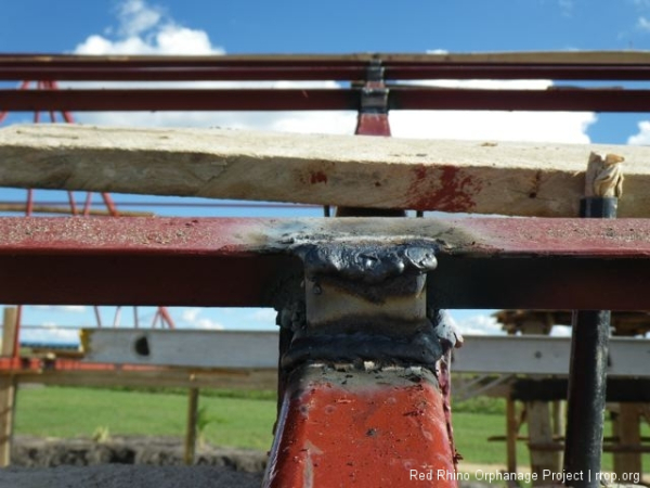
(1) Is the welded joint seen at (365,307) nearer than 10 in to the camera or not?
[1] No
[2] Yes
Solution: [1] No
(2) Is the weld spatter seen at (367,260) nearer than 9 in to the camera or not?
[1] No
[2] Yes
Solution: [1] No
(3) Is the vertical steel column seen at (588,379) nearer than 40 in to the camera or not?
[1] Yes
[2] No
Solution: [1] Yes
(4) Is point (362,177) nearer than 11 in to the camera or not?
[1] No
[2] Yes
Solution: [1] No
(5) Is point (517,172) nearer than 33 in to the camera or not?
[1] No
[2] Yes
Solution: [2] Yes
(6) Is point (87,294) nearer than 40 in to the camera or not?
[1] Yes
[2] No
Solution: [1] Yes
